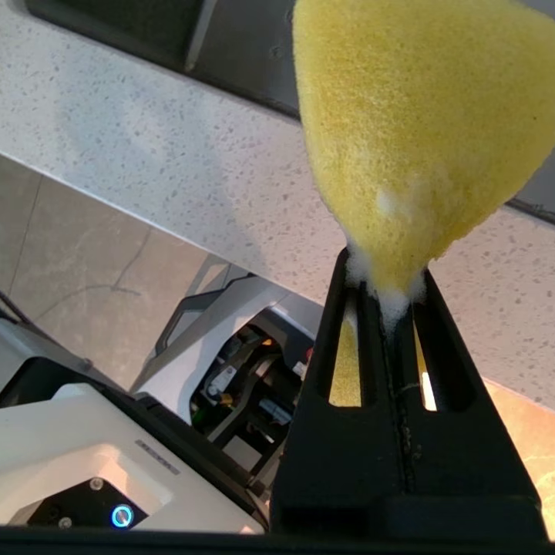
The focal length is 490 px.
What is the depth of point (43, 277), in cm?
149.8
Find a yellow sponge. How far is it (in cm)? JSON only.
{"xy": [438, 79], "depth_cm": 8.6}
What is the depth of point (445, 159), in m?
0.09
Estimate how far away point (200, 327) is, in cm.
108.0
